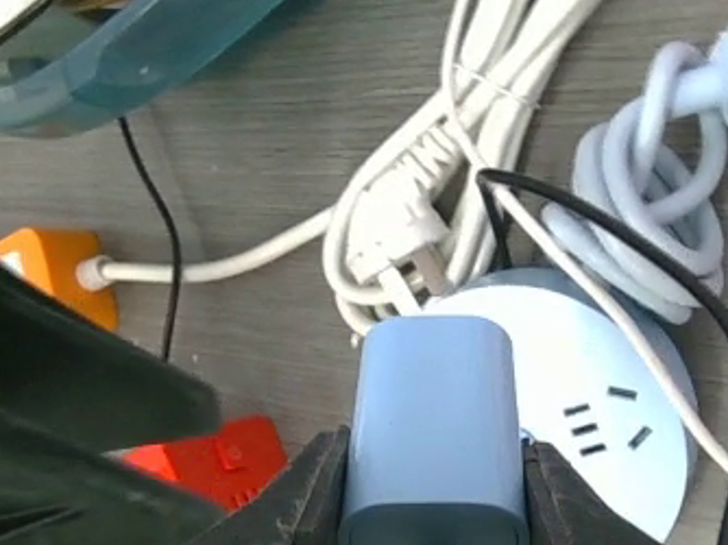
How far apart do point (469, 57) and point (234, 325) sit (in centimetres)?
14.7

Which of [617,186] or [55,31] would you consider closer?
[617,186]

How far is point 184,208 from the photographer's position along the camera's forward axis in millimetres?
370

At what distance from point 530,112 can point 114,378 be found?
15.0cm

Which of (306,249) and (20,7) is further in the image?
(306,249)

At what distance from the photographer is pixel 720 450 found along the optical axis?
23.3 cm

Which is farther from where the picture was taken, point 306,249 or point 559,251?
point 306,249

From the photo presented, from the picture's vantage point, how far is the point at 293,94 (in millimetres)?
340

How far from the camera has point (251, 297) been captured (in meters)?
0.349

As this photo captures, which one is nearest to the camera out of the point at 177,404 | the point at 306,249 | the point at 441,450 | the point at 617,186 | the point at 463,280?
the point at 441,450

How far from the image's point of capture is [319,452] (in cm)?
13.3

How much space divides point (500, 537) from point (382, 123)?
0.224m

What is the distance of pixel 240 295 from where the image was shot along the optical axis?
0.352 metres

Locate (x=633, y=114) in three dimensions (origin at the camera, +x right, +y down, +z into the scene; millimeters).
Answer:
(74, -43, 232)

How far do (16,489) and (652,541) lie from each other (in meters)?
0.147

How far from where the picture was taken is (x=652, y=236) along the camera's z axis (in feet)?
0.730

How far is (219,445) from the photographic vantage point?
0.315 meters

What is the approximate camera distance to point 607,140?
0.767 ft

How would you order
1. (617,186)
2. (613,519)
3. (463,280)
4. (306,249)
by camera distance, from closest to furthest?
(613,519) < (617,186) < (463,280) < (306,249)

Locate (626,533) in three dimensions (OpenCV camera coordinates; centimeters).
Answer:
(3.0, 3.0, 9.4)

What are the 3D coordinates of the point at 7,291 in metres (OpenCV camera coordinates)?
(-0.092, 0.005, 0.234)

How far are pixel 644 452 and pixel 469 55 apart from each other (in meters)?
0.134

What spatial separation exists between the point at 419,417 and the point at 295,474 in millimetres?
20
